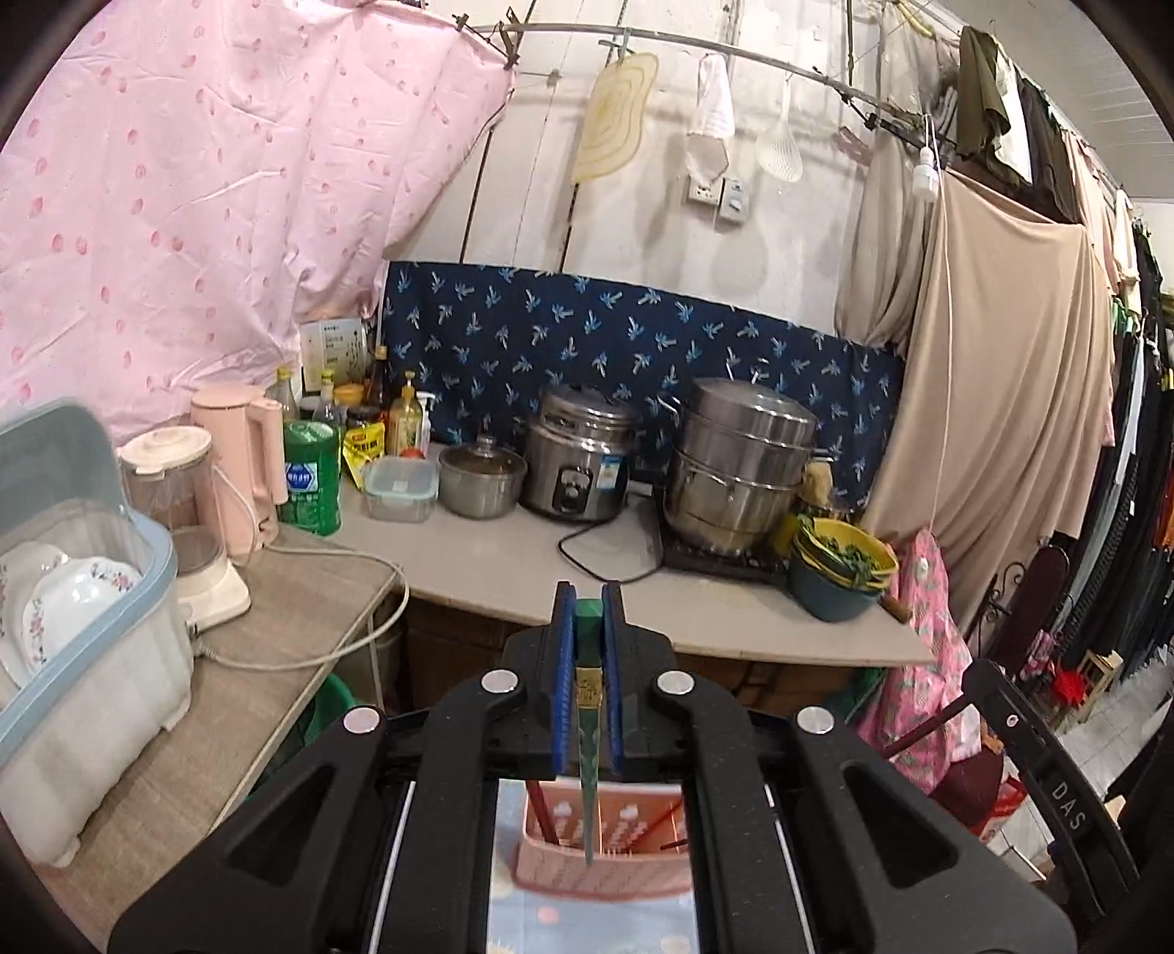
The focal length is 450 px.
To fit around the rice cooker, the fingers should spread 8.6 inches.
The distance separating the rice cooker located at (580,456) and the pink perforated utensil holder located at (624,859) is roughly 29.2 inches.
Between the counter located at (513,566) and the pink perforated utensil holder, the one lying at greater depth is the counter.
